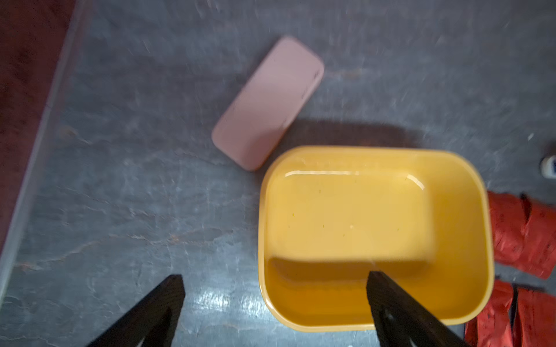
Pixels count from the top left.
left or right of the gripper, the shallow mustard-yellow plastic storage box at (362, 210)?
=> Right.
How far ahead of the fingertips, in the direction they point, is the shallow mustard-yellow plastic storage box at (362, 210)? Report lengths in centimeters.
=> 14.2 centimeters.
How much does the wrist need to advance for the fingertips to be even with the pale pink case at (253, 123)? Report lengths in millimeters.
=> 163 millimeters.
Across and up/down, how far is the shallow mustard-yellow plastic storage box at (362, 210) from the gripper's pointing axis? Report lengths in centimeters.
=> Right: 11.1 centimeters, then down: 6.8 centimeters.
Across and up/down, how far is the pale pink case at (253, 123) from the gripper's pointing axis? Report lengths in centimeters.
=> Left: 2.6 centimeters, then up: 3.3 centimeters.
